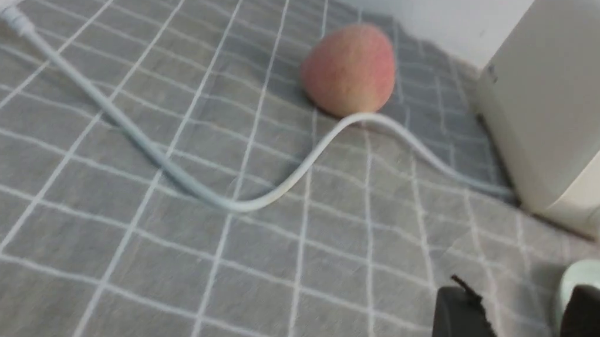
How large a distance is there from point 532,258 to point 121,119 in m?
0.342

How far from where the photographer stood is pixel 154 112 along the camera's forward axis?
0.363 meters

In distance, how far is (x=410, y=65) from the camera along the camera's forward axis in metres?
0.651

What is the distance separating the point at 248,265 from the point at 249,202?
0.159 ft

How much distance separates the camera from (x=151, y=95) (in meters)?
0.375

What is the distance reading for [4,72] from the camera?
0.322 meters

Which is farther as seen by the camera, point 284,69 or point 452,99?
point 452,99

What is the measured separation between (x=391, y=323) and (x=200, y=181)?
0.147 m

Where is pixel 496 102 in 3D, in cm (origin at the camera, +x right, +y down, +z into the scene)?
(20.3, -6.8, 54.6)

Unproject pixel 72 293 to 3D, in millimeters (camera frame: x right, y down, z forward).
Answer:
(-99, 55, 234)

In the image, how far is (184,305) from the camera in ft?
0.846

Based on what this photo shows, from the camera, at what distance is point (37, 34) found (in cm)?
35.0

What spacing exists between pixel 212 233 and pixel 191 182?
0.036 metres

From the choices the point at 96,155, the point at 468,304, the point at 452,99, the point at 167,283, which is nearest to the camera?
the point at 468,304

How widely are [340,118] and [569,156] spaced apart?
0.190m

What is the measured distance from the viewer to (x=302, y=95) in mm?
489

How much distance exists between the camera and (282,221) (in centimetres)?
34.4

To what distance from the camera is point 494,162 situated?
0.538 meters

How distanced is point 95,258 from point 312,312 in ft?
0.390

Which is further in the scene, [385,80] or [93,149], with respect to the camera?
[385,80]

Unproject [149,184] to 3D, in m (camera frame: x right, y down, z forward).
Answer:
(-0.086, 0.010, 0.307)

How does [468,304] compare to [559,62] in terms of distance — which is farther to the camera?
[559,62]

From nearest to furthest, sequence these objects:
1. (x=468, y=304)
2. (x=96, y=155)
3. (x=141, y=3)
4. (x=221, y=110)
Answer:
(x=468, y=304) → (x=96, y=155) → (x=221, y=110) → (x=141, y=3)
